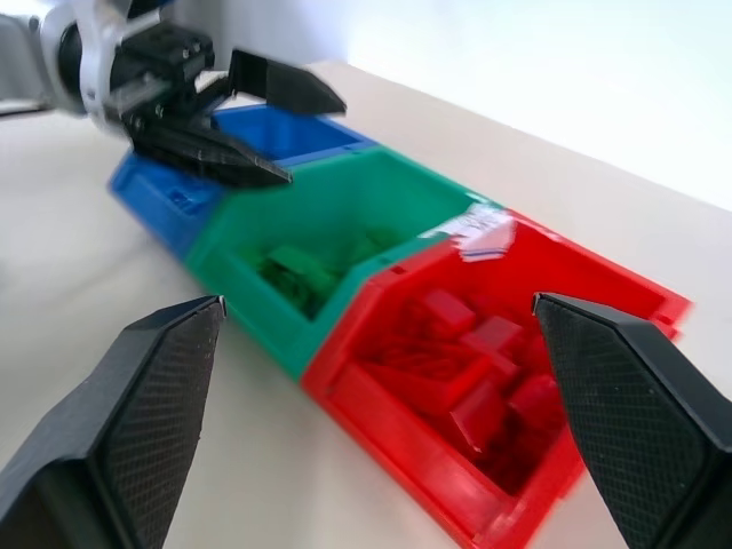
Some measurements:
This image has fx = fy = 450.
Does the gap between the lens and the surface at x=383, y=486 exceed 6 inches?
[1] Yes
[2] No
[1] Yes
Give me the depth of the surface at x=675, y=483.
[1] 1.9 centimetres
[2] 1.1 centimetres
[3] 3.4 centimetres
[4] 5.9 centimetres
[4] 5.9 centimetres
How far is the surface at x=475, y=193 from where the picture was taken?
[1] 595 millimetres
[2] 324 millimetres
[2] 324 millimetres
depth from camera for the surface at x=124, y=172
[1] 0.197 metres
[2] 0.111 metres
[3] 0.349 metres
[3] 0.349 metres
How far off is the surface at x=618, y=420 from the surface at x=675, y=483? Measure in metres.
0.013 metres
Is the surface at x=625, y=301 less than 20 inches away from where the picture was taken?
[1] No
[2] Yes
[2] Yes
